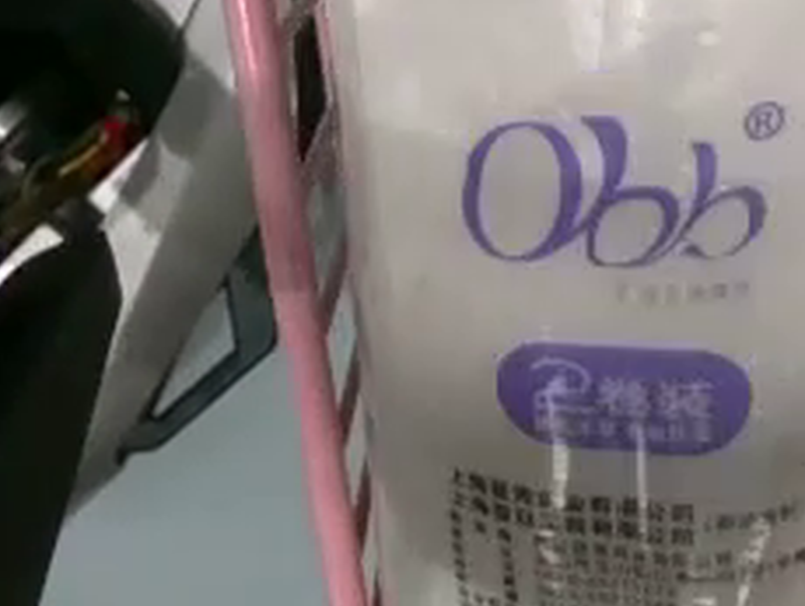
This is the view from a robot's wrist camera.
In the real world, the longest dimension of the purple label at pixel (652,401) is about 2.5 cm.
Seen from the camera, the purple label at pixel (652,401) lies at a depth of 11.0 cm.
